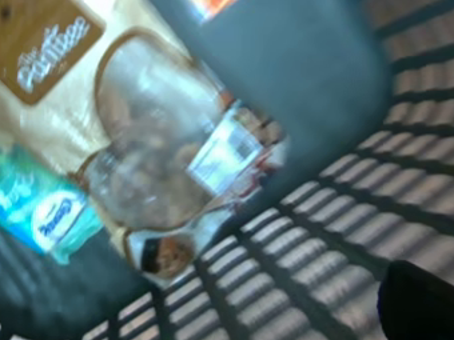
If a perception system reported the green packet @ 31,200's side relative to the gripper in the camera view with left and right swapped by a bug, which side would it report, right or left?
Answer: right
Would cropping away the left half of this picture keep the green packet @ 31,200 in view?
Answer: no
